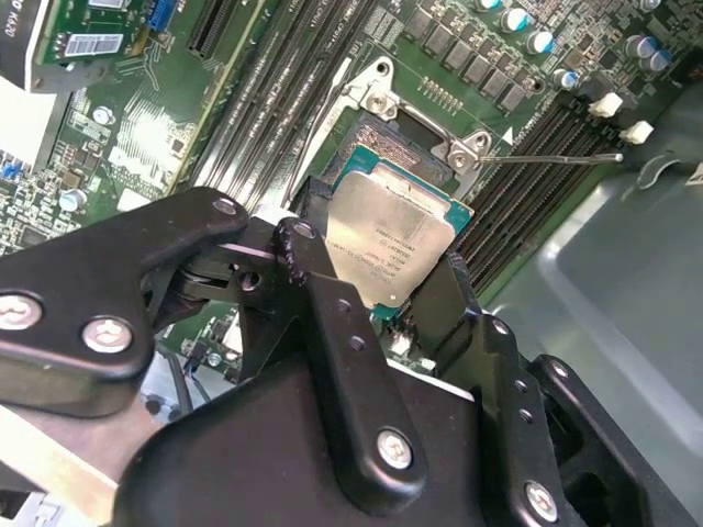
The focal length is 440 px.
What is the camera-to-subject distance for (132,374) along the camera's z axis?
6.1 cm

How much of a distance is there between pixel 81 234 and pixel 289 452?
5.2cm

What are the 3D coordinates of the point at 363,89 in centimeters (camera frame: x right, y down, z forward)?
(0.6, -7.5, 18.9)

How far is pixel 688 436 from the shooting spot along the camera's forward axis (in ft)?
0.427

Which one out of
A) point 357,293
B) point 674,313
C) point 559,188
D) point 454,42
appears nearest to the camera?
point 357,293

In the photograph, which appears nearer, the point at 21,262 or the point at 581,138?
the point at 21,262

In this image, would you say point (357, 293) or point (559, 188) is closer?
point (357, 293)

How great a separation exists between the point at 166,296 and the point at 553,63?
18.4 cm

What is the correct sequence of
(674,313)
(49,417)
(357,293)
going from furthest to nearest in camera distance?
(674,313)
(357,293)
(49,417)

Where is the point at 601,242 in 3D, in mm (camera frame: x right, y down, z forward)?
(117, -8, 202)

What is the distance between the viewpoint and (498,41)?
0.599ft

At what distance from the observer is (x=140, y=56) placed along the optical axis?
0.596 feet

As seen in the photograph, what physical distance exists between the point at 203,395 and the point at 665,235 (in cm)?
26.5

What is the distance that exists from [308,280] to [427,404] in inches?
1.37

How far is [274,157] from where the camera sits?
0.660ft

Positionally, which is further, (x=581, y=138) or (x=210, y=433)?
(x=581, y=138)

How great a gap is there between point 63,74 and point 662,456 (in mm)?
224

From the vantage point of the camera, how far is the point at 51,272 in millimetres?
66

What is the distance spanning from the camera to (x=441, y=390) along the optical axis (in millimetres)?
92

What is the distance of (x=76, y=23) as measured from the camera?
12.2 centimetres

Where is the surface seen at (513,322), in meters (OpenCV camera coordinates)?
(0.084, 0.032, 0.222)

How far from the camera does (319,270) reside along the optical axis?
10.1 cm

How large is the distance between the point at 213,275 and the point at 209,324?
0.151 m
